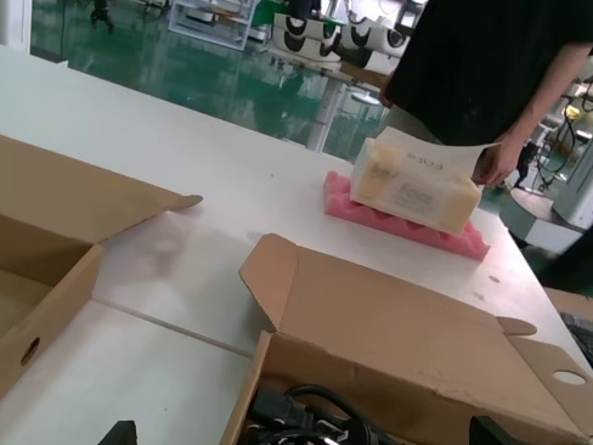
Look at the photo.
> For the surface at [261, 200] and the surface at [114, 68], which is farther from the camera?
the surface at [114, 68]
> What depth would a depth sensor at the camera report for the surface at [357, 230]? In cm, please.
64.3 cm
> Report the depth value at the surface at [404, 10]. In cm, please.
648.9 cm
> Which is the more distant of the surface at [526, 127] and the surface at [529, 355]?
the surface at [526, 127]
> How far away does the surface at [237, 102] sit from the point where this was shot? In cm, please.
450.7 cm
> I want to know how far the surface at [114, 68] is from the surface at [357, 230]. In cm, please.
420.0 cm
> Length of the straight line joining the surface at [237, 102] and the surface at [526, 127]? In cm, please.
375.0 cm
